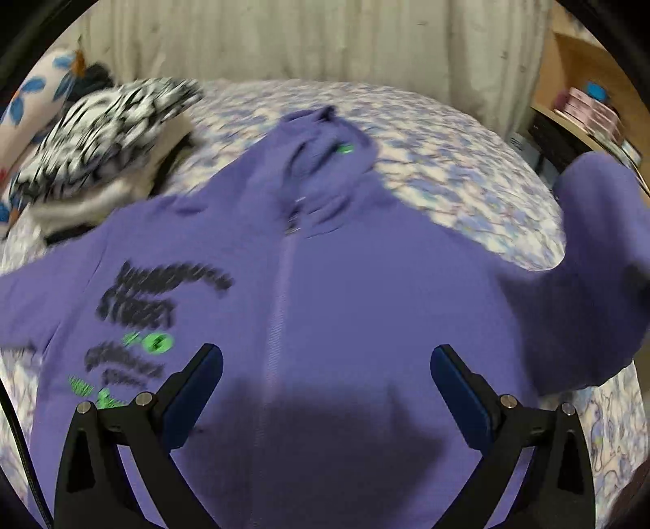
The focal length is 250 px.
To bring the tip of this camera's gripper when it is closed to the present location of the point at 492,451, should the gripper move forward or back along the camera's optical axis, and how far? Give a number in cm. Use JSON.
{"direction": "back", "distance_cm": 8.6}

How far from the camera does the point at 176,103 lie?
0.877 ft

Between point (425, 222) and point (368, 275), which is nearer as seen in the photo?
point (368, 275)

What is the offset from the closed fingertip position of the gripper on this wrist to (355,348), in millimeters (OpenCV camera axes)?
(23, 17, 46)

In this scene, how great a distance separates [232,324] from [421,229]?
0.221m

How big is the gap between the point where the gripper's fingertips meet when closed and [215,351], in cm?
5.7

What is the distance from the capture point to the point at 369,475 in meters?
0.128

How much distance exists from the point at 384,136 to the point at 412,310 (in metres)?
0.398

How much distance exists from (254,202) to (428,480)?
305 millimetres

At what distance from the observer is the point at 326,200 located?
0.265m

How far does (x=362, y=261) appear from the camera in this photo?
0.225 meters

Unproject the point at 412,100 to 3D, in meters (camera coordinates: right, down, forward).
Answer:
(0.322, -0.635, 0.700)

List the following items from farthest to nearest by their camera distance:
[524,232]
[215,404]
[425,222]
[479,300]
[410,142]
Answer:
[410,142]
[524,232]
[425,222]
[479,300]
[215,404]

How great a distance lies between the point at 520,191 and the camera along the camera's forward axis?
0.405 meters

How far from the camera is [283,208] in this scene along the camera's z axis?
0.265 m

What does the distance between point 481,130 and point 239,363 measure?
946 millimetres

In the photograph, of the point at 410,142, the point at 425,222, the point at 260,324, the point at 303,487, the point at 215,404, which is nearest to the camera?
the point at 303,487

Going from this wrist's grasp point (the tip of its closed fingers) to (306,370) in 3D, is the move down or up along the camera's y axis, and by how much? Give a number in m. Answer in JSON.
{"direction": "down", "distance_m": 0.030}

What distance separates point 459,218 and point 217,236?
12.29 inches

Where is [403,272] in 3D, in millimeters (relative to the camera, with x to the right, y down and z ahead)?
(73, -3, 220)

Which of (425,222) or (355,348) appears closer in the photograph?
(355,348)

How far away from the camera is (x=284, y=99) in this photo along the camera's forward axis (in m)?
0.548

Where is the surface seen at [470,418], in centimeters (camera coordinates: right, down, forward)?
(5.2, 5.0, 6.7)

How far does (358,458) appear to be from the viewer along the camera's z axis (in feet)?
0.443

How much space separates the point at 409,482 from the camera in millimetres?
122

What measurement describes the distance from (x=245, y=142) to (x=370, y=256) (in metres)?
0.323

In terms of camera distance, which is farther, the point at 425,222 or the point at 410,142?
the point at 410,142
